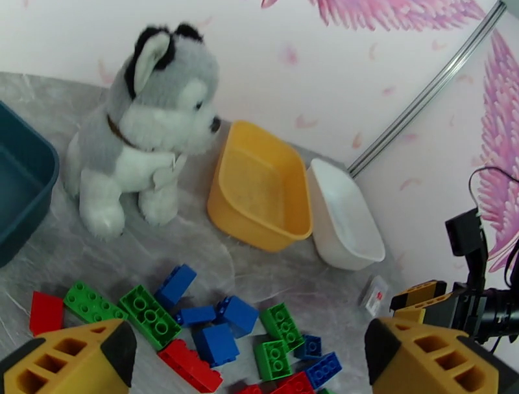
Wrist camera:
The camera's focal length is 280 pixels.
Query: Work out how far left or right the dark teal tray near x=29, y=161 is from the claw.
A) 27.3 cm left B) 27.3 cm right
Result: A
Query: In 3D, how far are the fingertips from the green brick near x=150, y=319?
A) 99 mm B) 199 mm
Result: B
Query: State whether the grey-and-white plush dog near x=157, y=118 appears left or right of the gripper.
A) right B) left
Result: B
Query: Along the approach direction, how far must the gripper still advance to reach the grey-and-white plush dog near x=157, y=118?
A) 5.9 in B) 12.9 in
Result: A
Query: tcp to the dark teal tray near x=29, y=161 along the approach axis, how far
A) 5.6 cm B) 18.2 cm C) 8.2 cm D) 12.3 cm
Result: B
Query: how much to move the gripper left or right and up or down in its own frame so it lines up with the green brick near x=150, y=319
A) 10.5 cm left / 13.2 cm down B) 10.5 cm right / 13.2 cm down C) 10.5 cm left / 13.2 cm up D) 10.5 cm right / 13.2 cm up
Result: A
